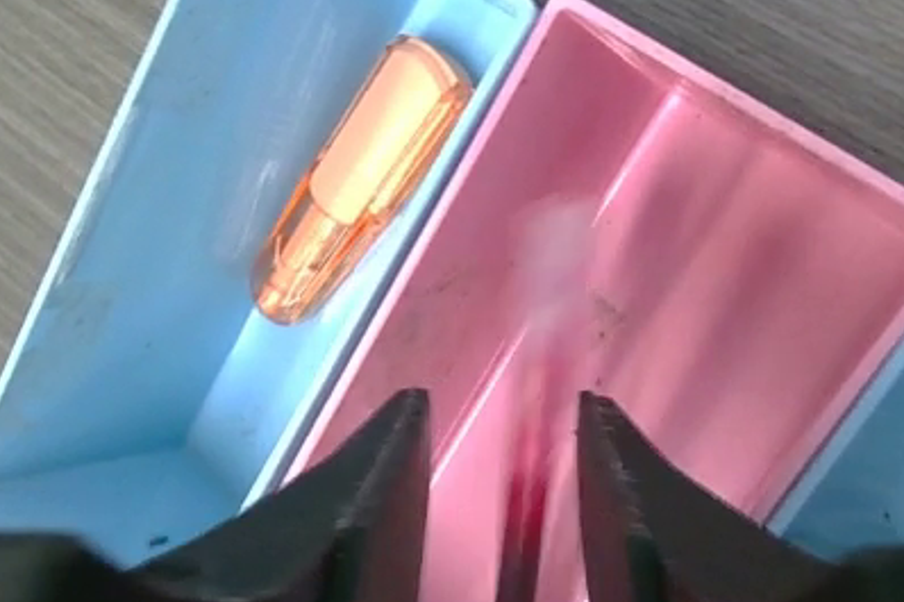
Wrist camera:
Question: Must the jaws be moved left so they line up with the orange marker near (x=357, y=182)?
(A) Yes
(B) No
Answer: (A) Yes

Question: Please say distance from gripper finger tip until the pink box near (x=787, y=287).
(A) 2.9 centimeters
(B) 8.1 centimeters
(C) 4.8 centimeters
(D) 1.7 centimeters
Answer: (B) 8.1 centimeters

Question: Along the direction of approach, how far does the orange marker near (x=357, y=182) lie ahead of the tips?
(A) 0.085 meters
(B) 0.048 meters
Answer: (A) 0.085 meters

